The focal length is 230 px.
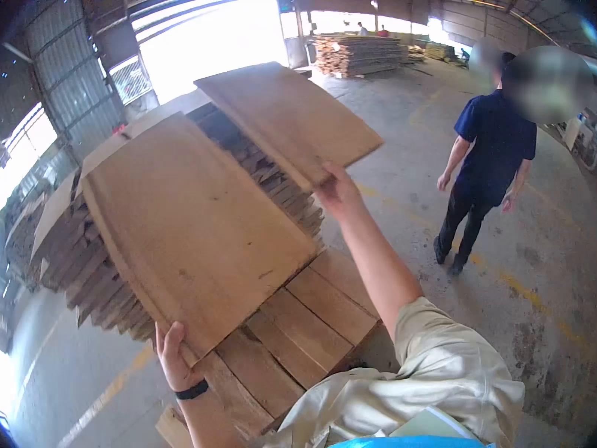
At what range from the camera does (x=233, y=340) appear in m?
1.05

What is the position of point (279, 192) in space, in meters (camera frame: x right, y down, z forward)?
(-0.072, -0.120, 0.875)

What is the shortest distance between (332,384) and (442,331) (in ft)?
0.94

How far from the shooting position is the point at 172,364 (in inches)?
10.36

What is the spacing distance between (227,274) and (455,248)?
1824 millimetres

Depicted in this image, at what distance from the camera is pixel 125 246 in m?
0.32

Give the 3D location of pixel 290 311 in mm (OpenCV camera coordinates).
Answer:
(-40, 437, 1100)

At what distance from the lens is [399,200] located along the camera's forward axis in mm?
2329

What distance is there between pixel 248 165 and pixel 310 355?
863 mm

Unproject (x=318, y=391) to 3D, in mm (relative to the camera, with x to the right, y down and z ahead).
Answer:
(44, 365, 406)

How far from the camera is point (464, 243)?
146.2cm

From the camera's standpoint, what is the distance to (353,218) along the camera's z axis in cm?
44.5

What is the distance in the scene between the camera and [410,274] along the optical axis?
0.39m

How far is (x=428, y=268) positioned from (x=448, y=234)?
13.75 inches

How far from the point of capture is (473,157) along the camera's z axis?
3.364ft

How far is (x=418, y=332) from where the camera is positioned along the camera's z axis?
0.28 meters
